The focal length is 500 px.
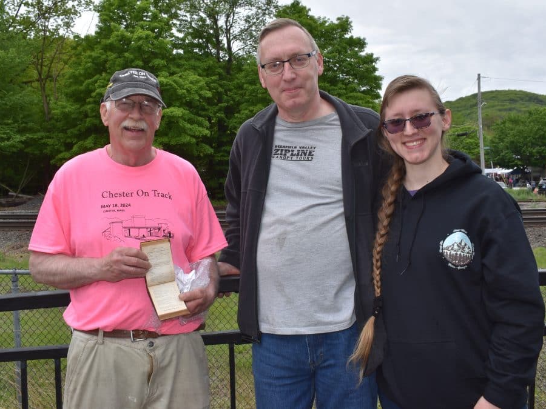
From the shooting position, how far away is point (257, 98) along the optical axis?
26440 mm

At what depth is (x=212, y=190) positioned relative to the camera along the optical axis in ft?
94.4

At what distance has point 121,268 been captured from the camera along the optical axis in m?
2.06

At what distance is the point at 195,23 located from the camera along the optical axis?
28.9 meters

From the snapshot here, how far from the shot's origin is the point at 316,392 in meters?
2.33

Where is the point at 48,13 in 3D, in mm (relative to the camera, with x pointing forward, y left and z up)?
(29985, 13680, 11666)

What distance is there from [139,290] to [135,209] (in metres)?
0.36

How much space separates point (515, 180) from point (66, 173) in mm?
72652

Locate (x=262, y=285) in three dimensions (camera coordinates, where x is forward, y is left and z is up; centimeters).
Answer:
(230, 5, -37)

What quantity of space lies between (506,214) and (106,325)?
1.67 m

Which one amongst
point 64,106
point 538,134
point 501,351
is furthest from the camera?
point 538,134

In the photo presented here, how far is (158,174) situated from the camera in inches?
91.7

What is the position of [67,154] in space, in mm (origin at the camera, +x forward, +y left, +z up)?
(24998, 10408, 2551)

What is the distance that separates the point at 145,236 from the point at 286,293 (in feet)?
2.24

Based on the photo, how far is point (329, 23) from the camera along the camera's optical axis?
27.9 m

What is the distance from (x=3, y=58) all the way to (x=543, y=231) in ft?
82.1

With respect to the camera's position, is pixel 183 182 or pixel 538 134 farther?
pixel 538 134

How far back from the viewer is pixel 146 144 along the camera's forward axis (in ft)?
7.58

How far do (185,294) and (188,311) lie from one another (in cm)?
8

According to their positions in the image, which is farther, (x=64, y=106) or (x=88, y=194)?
(x=64, y=106)

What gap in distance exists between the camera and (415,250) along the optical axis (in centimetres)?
197

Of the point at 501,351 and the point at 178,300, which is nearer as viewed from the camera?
the point at 501,351

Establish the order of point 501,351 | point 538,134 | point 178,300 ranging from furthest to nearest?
point 538,134 → point 178,300 → point 501,351
